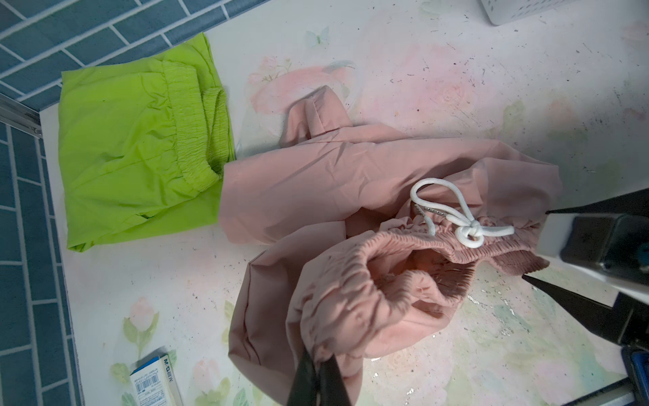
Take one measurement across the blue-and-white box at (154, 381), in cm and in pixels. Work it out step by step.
True span: about 5.4 cm
Edges: (134, 387), (174, 377)
Span in pixels = sqrt((174 - 134)^2 + (387 - 377)^2) = 41 px
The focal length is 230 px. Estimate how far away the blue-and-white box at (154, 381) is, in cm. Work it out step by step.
Distance from the camera = focal length * true span / span in pixels = 230 * 5.4 / 41 = 30.3 cm
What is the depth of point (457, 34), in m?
0.372
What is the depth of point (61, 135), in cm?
34.6
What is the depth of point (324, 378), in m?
0.073
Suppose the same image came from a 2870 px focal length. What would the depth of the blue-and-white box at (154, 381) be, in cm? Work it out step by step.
Distance from the camera = focal length * true span / span in pixels = 2870 * 5.4 / 41 = 378.0 cm
